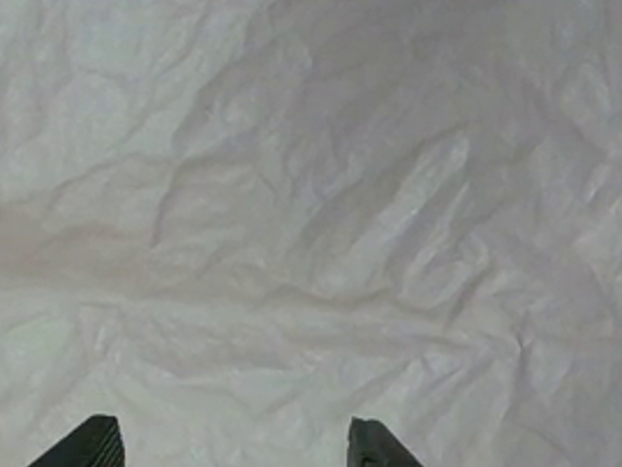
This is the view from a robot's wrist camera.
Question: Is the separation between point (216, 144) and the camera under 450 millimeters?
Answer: yes

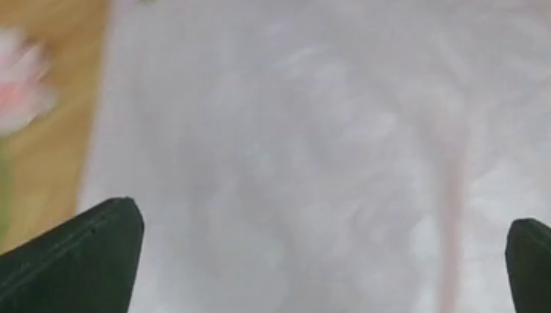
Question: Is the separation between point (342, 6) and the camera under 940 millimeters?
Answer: yes

